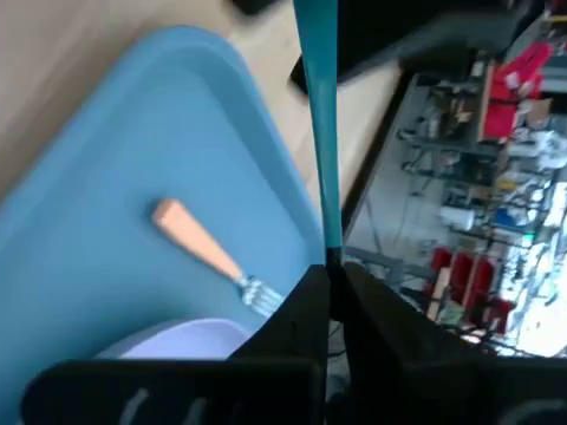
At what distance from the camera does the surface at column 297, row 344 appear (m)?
0.062 m

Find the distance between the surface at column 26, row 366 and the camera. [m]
0.181 m

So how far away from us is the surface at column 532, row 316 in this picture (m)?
3.135 m

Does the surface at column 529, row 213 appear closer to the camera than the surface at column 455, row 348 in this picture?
No

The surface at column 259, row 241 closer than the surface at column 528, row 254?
Yes

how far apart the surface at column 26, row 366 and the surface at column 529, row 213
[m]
4.097 m

